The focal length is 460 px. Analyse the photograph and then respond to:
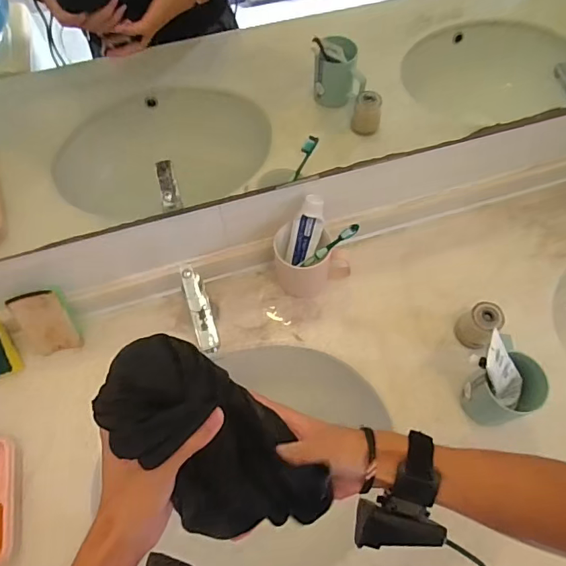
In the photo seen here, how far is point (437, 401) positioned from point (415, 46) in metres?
0.858

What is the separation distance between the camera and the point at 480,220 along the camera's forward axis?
2.716 ft

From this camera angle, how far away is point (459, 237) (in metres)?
0.825

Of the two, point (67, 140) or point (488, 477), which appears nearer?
point (488, 477)

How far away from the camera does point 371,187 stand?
3.007 feet

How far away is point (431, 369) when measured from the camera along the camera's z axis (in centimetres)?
69.7

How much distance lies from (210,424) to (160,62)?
3.024 feet

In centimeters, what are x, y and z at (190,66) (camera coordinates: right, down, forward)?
(-19.9, -46.7, 100.7)

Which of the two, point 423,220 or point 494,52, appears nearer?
point 423,220

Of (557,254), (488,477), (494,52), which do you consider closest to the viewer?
(488,477)

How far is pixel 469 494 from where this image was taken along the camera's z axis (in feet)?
1.232

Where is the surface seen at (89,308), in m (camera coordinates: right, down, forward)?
(-0.292, 0.038, 0.708)

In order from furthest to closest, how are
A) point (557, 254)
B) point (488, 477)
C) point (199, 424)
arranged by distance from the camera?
point (557, 254), point (488, 477), point (199, 424)

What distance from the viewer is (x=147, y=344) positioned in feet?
1.147

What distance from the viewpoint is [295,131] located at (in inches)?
36.34

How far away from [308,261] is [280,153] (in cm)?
31.3

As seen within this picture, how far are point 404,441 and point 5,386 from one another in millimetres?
600

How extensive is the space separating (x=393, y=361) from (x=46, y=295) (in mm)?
504

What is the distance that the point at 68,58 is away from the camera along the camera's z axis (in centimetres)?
102.1

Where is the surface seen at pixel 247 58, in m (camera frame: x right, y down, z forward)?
(-0.078, -0.489, 1.011)

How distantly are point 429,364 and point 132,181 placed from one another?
65.3 cm

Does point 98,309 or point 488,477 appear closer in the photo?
point 488,477

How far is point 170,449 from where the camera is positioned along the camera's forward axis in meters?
0.321
